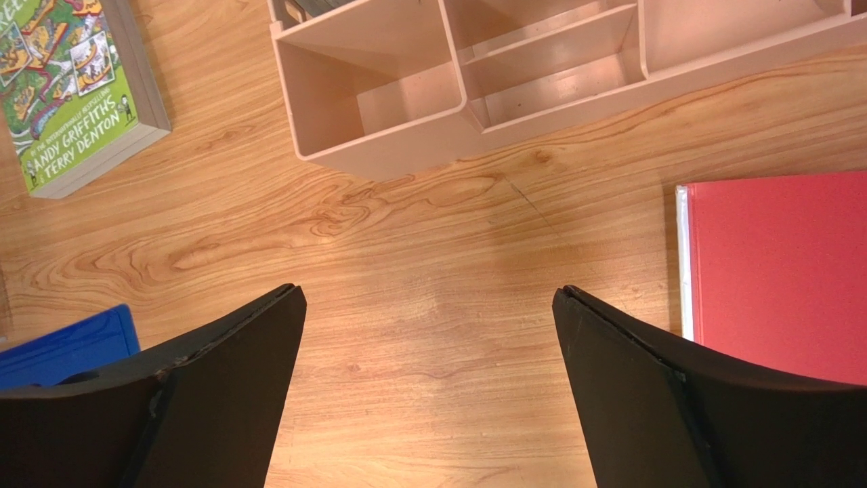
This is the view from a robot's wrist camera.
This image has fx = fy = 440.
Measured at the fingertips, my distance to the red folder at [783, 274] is 18 cm.
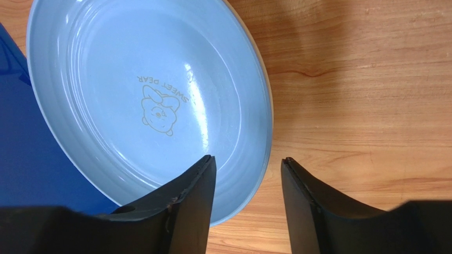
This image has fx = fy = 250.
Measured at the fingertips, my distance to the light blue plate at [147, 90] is 10 cm.
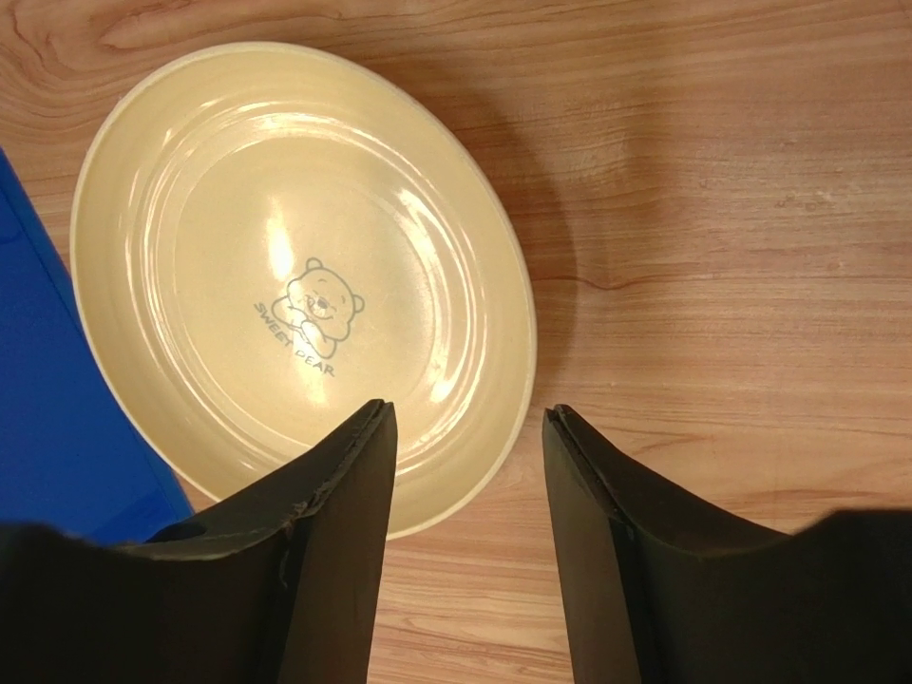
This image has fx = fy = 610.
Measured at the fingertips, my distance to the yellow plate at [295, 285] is 13 cm.
